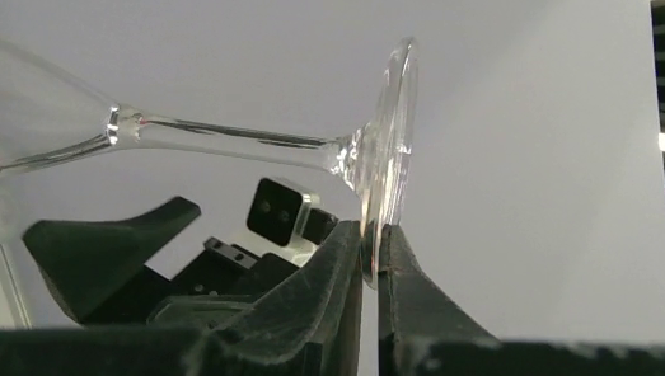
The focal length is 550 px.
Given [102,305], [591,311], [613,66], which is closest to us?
[102,305]

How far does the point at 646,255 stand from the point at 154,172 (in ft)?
2.43

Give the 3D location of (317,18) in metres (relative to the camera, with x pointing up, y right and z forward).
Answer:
(0.229, -0.019, 0.741)

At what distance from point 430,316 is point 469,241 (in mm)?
758

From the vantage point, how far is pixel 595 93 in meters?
0.74

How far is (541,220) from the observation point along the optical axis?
2.614 ft

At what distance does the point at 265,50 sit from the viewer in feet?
2.48

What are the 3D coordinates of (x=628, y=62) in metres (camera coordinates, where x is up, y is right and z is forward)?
(0.176, 0.417, 0.727)

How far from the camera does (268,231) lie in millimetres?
403

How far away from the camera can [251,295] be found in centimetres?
34.6

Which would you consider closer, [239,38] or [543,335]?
[239,38]

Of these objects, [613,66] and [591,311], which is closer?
[613,66]

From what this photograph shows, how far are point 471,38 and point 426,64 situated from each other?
7.0 centimetres

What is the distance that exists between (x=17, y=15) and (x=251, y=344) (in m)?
0.85

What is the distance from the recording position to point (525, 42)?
0.73m

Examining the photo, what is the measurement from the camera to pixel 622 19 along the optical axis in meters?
0.71

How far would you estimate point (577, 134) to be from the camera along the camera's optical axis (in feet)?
2.49
